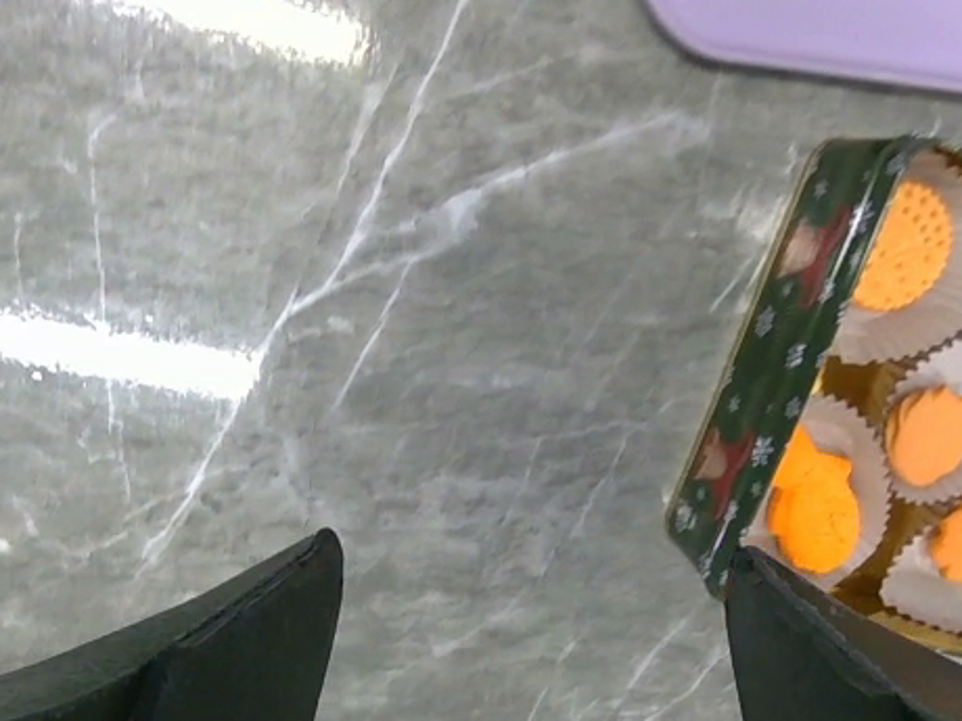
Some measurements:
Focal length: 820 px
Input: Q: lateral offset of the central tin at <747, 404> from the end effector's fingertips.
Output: Approximately 2.8in right.
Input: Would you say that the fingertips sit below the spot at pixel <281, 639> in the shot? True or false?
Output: False.
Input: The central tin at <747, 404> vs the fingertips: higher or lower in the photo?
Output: The central tin at <747, 404> is higher in the photo.
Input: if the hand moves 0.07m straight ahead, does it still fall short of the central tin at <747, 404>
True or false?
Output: true
